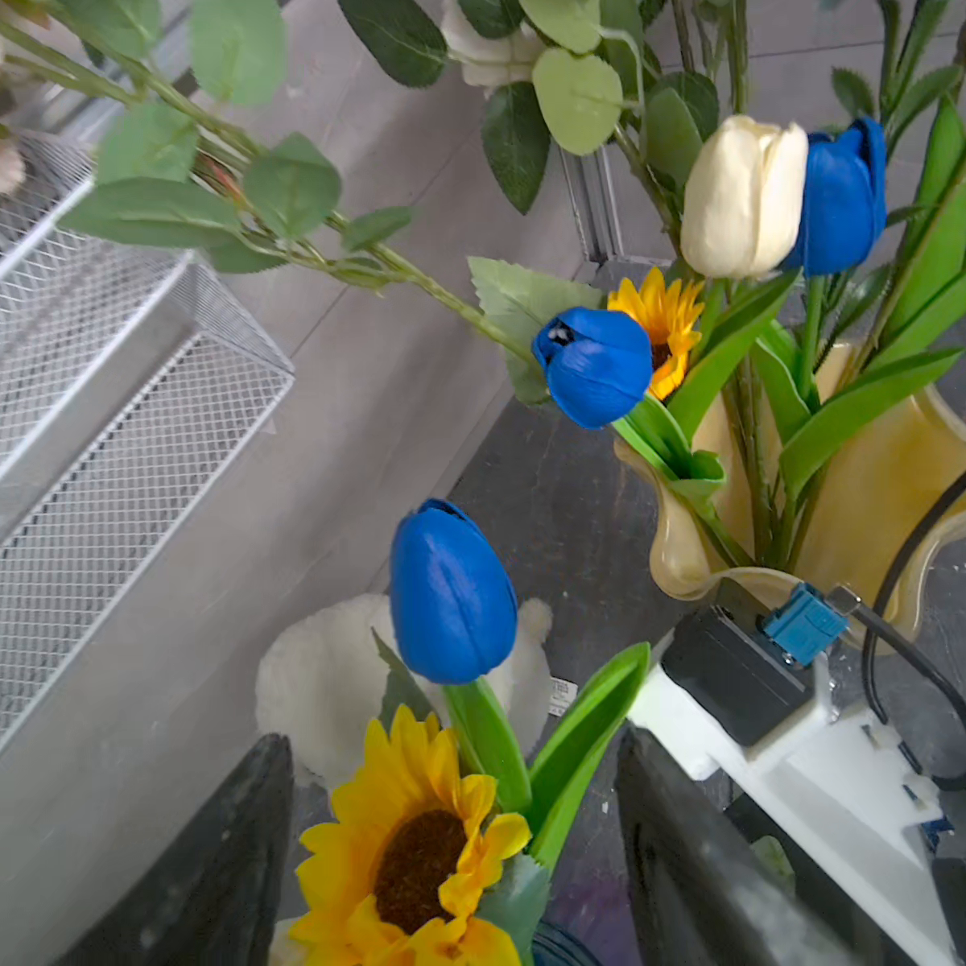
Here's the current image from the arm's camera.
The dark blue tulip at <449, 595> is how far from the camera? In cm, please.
12
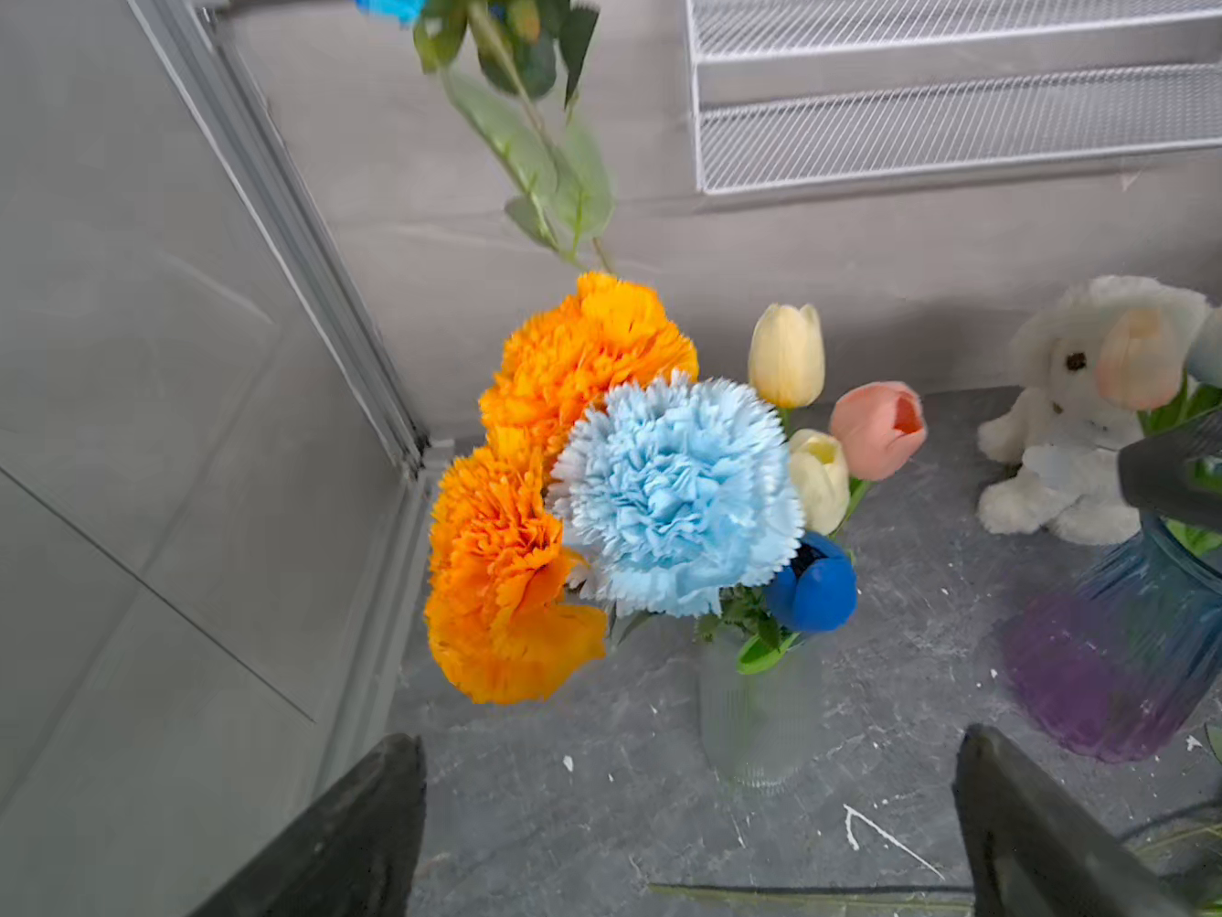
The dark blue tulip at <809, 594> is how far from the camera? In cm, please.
21
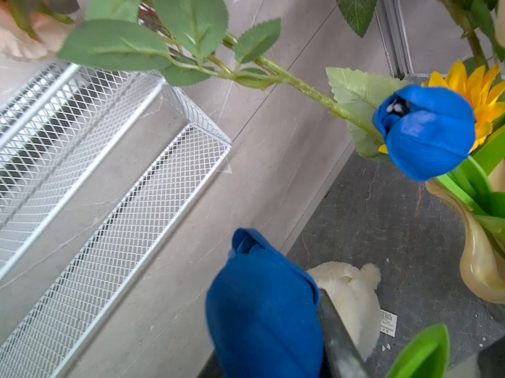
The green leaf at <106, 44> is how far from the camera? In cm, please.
12
